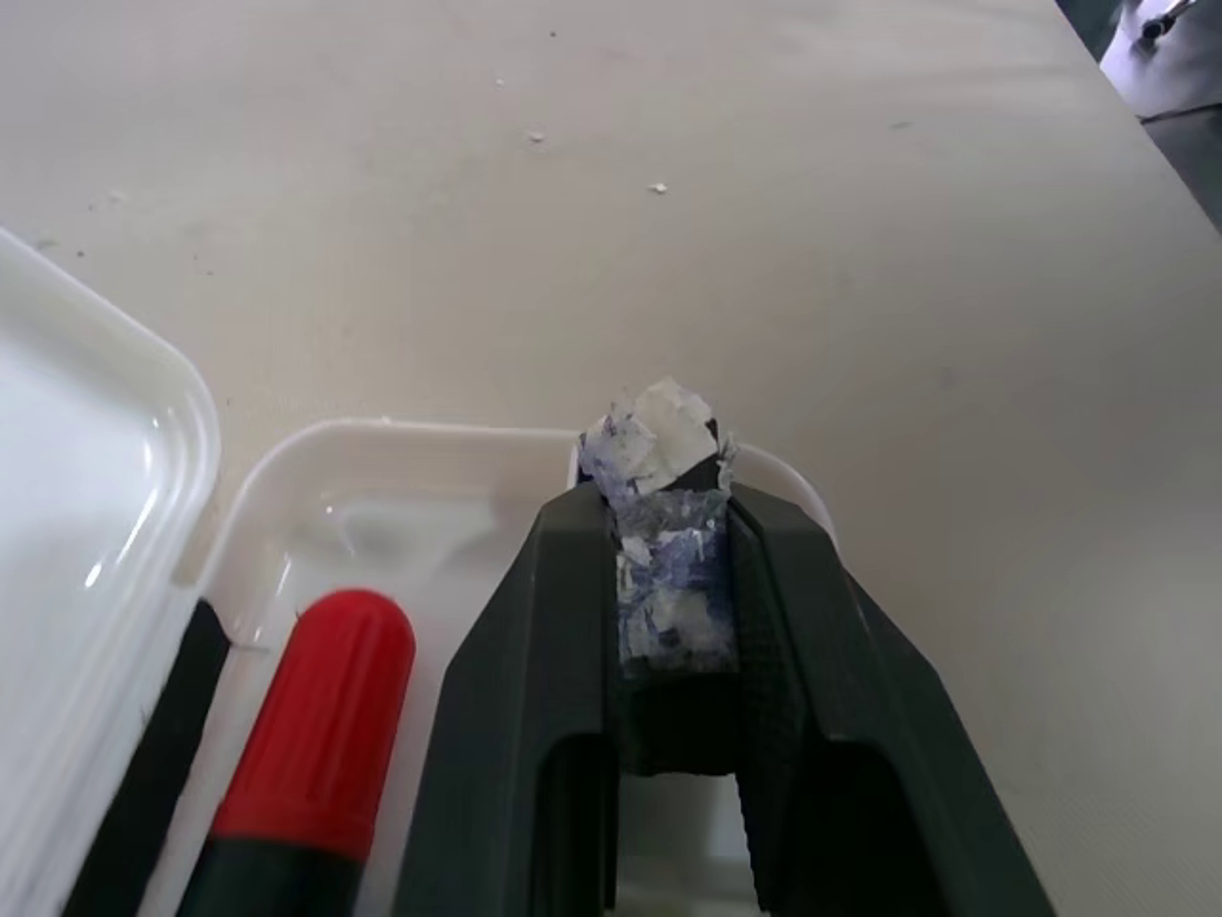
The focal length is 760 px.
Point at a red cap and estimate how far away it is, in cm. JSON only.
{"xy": [316, 709], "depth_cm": 10.1}
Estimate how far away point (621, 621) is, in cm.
7.8
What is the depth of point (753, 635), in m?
0.072
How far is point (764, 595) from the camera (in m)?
0.070
